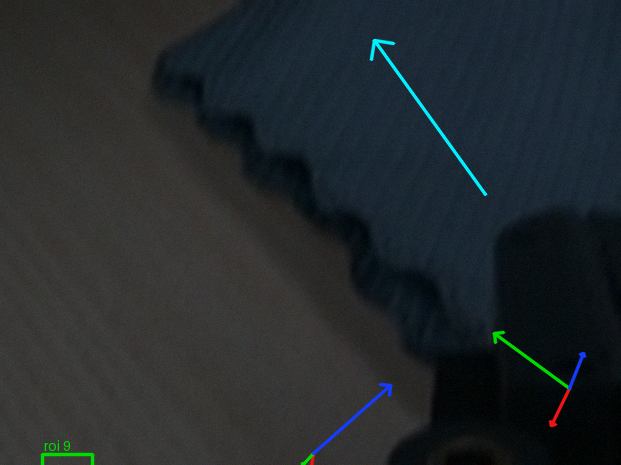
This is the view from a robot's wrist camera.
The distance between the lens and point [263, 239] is 16 cm.
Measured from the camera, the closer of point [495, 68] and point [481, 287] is point [481, 287].
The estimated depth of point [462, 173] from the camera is 15 cm.
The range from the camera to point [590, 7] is 17 cm.
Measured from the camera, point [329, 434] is 13 cm away.
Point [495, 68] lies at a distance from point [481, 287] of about 5 cm.
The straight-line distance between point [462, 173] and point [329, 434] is 4 cm.
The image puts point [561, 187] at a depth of 14 cm.
